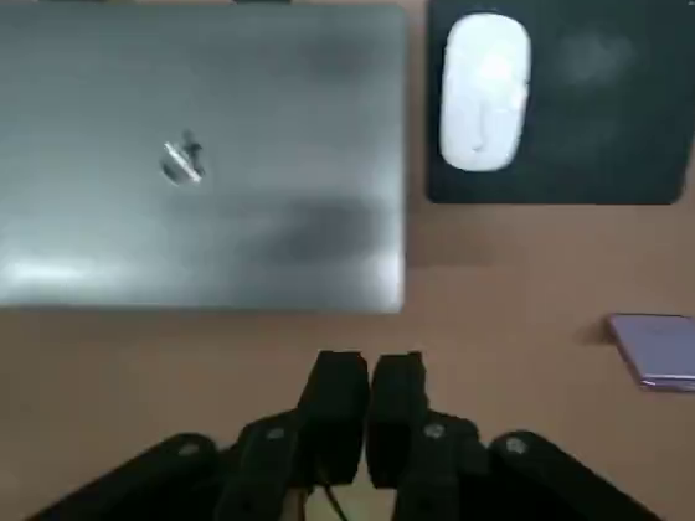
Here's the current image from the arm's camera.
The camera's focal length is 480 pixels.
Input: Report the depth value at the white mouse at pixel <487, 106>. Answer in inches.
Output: 13.3 in
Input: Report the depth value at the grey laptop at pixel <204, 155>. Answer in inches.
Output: 12.8 in
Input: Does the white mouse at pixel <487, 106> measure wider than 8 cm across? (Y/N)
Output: N
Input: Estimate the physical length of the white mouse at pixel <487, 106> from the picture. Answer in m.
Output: 0.111 m
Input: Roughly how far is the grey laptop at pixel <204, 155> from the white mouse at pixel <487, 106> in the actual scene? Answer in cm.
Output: 19.8 cm
